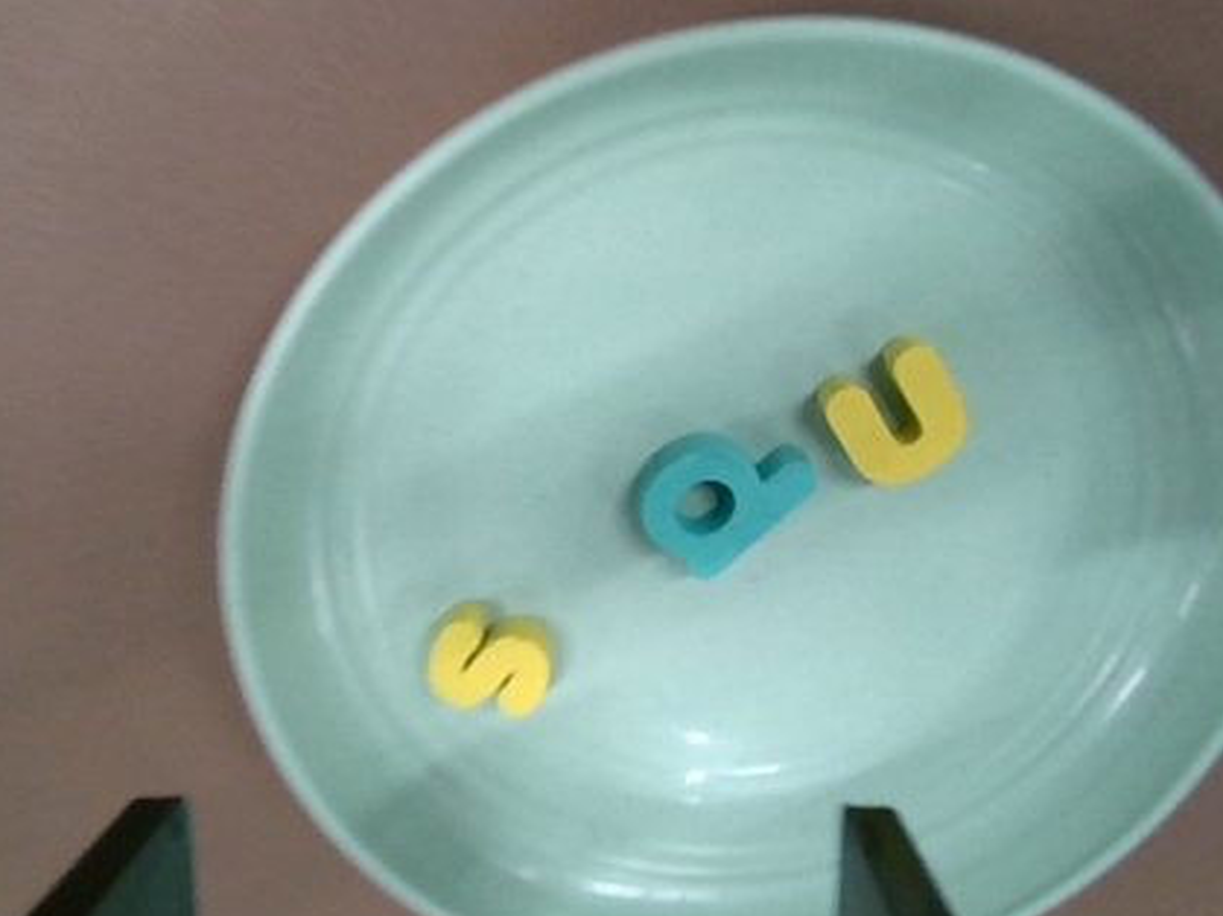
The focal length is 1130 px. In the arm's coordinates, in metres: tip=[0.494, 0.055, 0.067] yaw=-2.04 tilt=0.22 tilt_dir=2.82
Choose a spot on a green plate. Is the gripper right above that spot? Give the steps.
Green plate: at (739, 710)
Going straight down, the gripper lands at: (530, 609)
Gap right in the image ≈ 0.043 m
Gap up in the image ≈ -0.027 m
Image right, in the arm's axes = (cos(yaw), sin(yaw)) = (cos(-2.04), sin(-2.04)) = (-0.452, -0.892)
Image up, in the arm's axes = (-sin(yaw), cos(yaw)) = (0.892, -0.452)
Move = gap right × image right + gap up × image up = 0.043 × (-0.452, -0.892) + (-0.027) × (0.892, -0.452) = (-0.044, -0.026) m
Goal = tip + move = (0.494, 0.055) + (-0.044, -0.026) = (0.450, 0.029) m
Distance to move = √((-0.044)² + (-0.026)²) = 0.051 m
Lined up (within 0.02 m)? 0.051 ≥ 0.02, so no
